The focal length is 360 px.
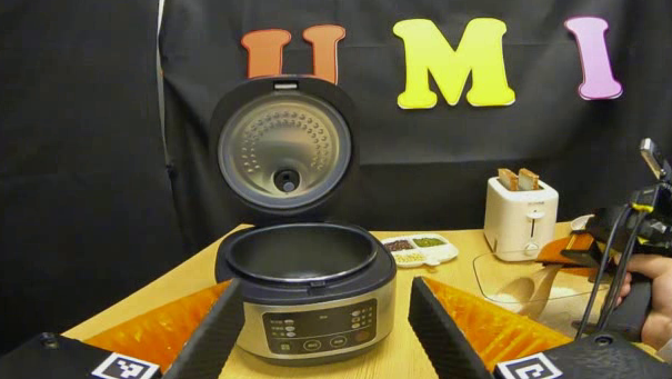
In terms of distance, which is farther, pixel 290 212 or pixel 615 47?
pixel 615 47

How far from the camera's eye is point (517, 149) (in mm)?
892

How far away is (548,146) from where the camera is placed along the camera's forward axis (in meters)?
0.854

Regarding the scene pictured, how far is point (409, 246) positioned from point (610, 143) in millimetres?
662

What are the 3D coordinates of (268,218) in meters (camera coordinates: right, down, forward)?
(-0.103, 0.052, 0.539)

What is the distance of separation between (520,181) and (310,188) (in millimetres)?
464

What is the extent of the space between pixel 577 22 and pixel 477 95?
40.9 centimetres

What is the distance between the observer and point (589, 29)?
28.61 inches

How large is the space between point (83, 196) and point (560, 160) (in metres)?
1.330

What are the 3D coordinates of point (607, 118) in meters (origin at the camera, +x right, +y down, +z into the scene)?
(0.764, -0.186, 0.770)

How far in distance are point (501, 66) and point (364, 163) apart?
501 mm

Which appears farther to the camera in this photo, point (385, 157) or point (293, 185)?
point (385, 157)

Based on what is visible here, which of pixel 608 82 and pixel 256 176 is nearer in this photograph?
pixel 256 176

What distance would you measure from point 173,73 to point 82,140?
39.0cm

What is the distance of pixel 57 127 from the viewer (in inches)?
27.97

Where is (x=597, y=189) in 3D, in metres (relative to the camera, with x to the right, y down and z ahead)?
(0.741, 0.037, 0.821)

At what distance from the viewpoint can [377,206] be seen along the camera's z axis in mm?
998

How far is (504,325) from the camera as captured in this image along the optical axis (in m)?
0.108

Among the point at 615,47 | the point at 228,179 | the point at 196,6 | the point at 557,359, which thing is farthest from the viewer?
the point at 196,6

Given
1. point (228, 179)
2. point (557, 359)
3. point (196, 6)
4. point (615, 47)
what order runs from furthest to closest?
1. point (196, 6)
2. point (615, 47)
3. point (228, 179)
4. point (557, 359)

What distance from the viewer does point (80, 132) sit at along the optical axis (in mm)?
779

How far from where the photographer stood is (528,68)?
2.757ft

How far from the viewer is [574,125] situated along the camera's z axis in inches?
31.86
